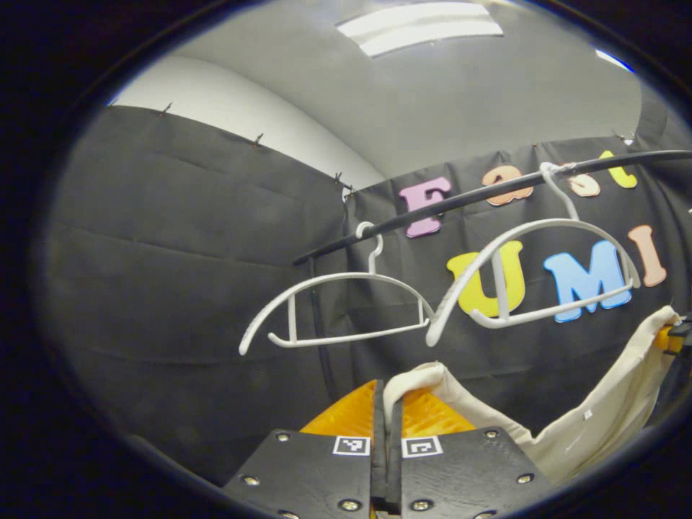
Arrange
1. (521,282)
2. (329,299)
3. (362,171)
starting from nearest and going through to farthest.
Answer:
(521,282)
(329,299)
(362,171)

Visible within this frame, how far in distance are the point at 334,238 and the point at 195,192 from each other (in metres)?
0.78

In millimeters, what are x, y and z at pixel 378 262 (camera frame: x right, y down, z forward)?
(161, 19, 1157)

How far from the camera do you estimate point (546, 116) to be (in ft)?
4.29

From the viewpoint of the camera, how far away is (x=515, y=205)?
31.55 inches

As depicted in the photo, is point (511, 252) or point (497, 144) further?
point (497, 144)

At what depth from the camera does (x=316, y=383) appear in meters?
0.80

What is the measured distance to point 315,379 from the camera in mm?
805

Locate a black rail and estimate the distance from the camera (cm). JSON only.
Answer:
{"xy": [473, 194], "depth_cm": 26.4}

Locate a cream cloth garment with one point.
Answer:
(574, 432)

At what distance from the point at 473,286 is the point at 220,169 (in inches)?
48.20

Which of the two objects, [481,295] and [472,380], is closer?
[472,380]

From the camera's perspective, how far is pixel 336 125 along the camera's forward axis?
2.34 meters

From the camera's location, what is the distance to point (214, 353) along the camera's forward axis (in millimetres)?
595

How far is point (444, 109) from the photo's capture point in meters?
1.85

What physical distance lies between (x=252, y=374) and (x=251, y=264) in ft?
1.48

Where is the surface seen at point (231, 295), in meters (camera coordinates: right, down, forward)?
(-0.400, 0.135, 0.721)

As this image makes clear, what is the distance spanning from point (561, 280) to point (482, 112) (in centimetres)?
238.8

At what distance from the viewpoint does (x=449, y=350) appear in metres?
0.72
